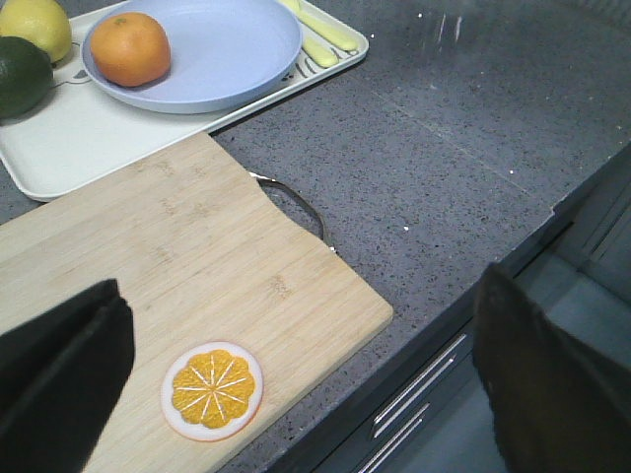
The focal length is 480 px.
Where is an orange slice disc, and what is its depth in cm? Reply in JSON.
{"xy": [213, 384], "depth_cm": 28.3}
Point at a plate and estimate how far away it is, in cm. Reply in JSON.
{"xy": [235, 48], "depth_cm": 55.0}
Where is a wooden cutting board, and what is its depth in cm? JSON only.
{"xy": [209, 263], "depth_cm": 34.3}
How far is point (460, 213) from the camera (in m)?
0.396
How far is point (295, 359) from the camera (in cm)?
29.7
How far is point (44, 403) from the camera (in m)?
0.071
